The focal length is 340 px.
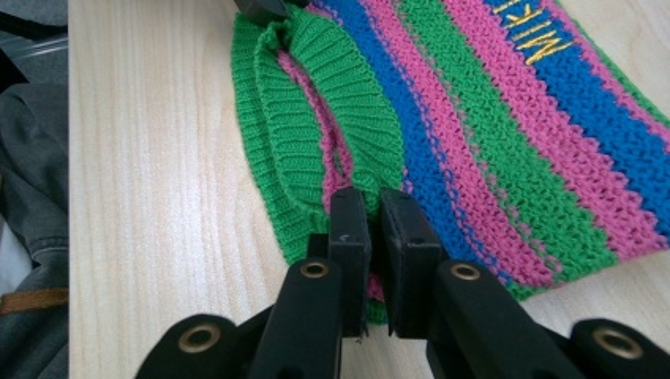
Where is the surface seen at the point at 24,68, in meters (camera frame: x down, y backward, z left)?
(-0.381, -1.078, 0.978)

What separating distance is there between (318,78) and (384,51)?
26 mm

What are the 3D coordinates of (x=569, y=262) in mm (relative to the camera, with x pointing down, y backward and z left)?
(18, -85, -58)

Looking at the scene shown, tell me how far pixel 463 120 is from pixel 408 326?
0.198 feet

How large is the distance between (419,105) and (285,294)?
7.4 centimetres

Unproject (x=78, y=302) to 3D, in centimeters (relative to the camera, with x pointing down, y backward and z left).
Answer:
(3.9, -11.8, 8.8)

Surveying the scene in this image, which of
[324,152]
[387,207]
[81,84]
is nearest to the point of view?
[387,207]

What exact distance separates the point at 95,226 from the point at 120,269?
0.021 m

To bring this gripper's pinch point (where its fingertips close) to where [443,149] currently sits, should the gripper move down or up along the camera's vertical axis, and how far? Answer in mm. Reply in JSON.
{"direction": "up", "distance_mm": 18}

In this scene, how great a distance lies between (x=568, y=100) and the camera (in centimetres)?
9.6

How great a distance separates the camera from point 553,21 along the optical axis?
106 mm

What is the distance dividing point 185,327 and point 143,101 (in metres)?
0.129

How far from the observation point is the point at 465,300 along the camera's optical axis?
2.37 inches

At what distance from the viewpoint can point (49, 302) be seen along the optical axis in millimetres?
215

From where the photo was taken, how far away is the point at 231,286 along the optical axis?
11.7 centimetres

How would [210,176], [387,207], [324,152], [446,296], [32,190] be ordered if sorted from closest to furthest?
1. [446,296]
2. [387,207]
3. [324,152]
4. [210,176]
5. [32,190]

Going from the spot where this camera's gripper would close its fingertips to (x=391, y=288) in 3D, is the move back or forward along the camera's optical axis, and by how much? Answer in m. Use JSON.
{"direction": "back", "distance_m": 0.034}

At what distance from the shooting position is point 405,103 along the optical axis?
0.110 m

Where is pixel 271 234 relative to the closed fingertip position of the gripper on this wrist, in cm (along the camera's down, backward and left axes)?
(0.9, -0.7, 3.1)

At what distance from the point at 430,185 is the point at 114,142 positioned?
129 millimetres

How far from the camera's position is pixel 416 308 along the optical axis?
7.4cm

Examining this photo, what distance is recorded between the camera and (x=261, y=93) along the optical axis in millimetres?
124

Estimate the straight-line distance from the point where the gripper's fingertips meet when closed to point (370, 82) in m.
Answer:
0.043

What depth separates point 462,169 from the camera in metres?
0.095

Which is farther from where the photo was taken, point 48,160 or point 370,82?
point 48,160

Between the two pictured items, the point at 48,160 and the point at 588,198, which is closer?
the point at 588,198

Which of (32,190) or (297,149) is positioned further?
(32,190)
